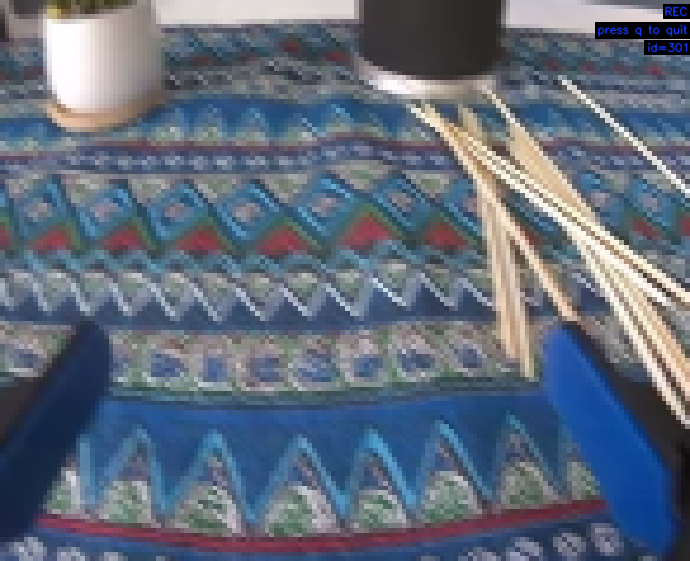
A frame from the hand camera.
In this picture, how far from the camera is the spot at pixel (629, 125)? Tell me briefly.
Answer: Roughly 32.4 cm.
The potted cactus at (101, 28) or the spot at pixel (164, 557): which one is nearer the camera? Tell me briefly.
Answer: The spot at pixel (164, 557), by the look of it.
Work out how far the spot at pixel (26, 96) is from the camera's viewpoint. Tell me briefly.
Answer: Estimated at 33.1 cm.
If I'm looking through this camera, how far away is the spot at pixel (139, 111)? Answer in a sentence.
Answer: That's 30.0 cm.
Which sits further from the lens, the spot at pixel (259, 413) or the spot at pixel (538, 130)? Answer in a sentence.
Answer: The spot at pixel (538, 130) is further away.
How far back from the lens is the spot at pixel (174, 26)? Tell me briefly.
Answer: 41.5 cm from the camera.
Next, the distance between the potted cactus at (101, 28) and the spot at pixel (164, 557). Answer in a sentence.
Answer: I get 26.5 cm.
